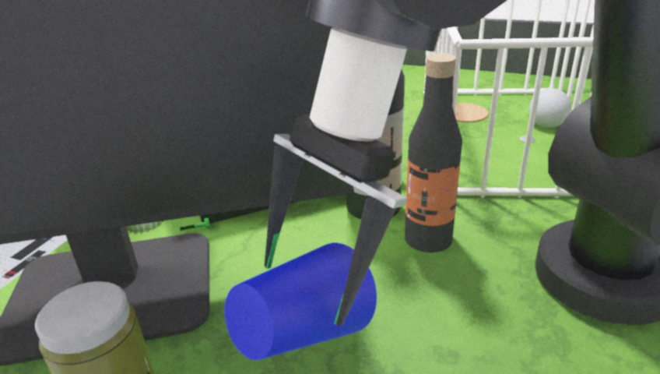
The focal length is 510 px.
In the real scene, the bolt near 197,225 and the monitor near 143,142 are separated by 20.3 centimetres, point to point.
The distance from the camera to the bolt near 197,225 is 67.4 centimetres.
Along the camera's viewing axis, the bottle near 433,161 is 55.5 centimetres out.
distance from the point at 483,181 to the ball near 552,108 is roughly 25.9 centimetres
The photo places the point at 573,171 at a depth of 49.7 centimetres.
